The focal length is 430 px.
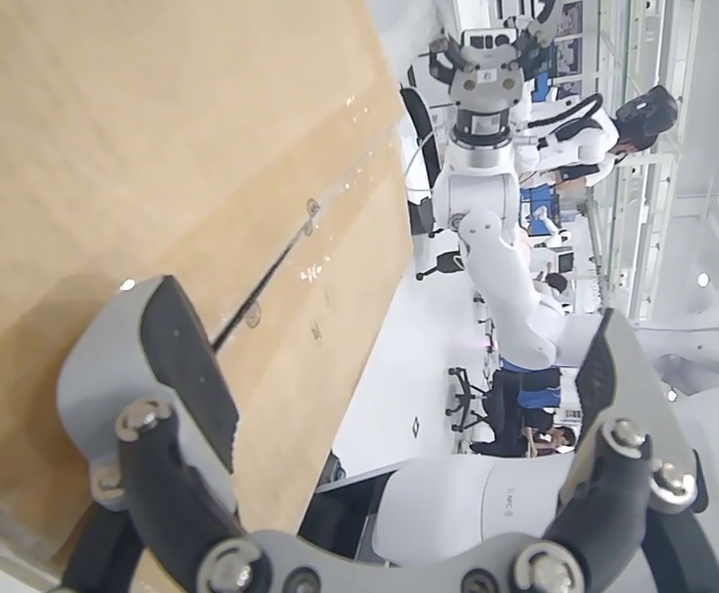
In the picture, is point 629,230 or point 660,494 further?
point 629,230

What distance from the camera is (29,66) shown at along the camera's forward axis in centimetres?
10.1

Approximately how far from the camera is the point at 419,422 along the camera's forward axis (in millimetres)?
3425

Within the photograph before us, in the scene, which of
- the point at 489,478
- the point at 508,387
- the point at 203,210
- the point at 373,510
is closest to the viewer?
the point at 203,210

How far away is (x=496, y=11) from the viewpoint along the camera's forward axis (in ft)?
8.14

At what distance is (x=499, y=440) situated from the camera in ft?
12.57

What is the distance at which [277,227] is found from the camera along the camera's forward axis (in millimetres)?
188

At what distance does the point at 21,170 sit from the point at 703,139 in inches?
288.02

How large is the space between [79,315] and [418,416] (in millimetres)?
3472

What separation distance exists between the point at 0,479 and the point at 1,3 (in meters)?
0.10

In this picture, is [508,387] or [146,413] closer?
[146,413]

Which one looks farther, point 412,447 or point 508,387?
point 508,387

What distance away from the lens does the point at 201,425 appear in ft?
0.32

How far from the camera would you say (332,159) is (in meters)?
0.24

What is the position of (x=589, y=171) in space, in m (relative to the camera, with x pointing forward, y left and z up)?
(1.858, -1.054, 0.576)

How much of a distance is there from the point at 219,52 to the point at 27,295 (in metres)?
0.11

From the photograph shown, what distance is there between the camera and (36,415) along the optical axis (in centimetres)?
10.0

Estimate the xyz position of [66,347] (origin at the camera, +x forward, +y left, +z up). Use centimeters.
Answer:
(10.8, 7.3, -1.3)

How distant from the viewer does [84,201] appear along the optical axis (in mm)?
113

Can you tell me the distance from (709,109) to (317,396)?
7166 millimetres

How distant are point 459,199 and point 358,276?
0.28 m

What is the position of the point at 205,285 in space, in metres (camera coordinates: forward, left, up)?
(0.149, 0.053, 0.004)

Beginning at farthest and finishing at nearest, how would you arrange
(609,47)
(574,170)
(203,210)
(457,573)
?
1. (609,47)
2. (574,170)
3. (203,210)
4. (457,573)
